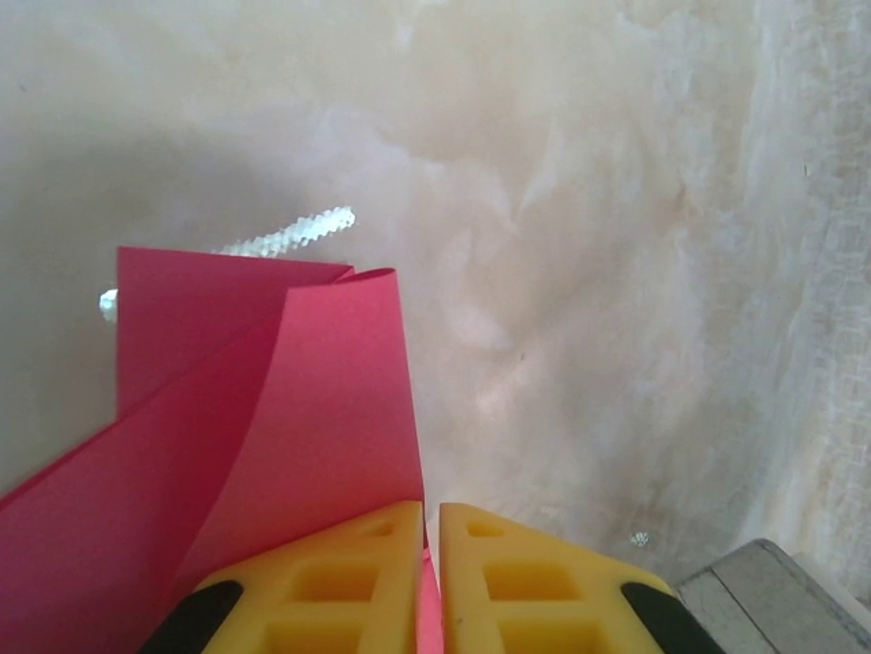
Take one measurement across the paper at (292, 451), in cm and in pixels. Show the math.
Physical size ≈ 5.1 cm
Edges: (74, 451), (417, 451)
Size in pixels = 417 - 74 = 343 px
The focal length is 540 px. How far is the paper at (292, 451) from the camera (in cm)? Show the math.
Depth = focal length × physical size / size in pixels = 540 × 5.1 / 343 = 8.0 cm
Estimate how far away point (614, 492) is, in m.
0.144
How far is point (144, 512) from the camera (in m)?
0.066
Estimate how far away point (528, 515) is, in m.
0.121
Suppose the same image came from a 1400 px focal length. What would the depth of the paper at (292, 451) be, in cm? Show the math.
Depth = focal length × physical size / size in pixels = 1400 × 5.1 / 343 = 20.8 cm
